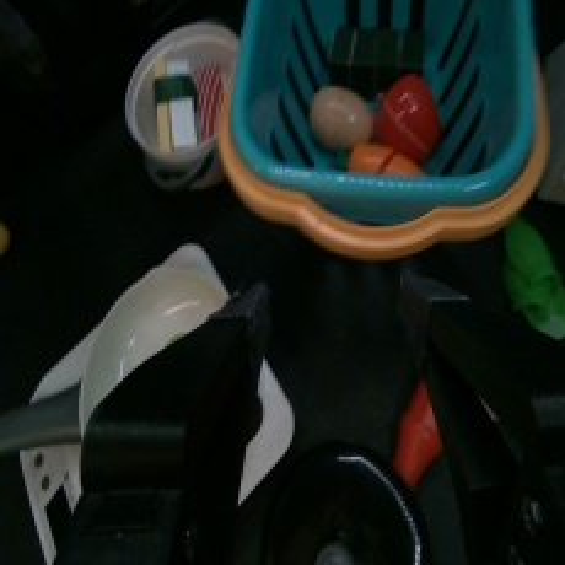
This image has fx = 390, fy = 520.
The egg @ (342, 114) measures 5 centimetres across.
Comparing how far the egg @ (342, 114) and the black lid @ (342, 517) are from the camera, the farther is the egg.
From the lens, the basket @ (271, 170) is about 20 centimetres away.
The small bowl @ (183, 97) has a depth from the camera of 34 centimetres.
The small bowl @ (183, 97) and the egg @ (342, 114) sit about 14 centimetres from each other.
